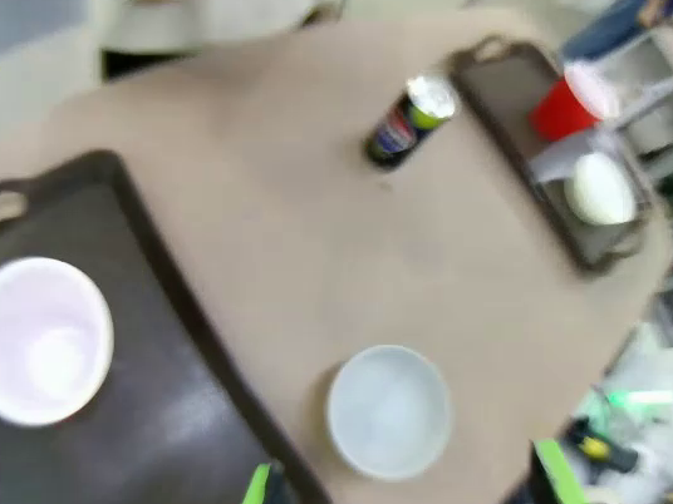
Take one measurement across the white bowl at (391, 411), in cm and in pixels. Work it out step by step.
Actual size ≈ 11.6 cm
Opposite edges: (388, 345), (388, 480)
Size in pixels = 480 − 345 = 135 px
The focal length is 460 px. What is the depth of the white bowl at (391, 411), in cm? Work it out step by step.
Depth = focal length × actual size / size in pixels = 460 × 11.6 / 135 = 39.5 cm
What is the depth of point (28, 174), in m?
0.31
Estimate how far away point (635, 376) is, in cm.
78.3
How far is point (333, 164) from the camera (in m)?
0.46
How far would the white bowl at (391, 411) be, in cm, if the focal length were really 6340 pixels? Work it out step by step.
Depth = focal length × actual size / size in pixels = 6340 × 11.6 / 135 = 544.8 cm
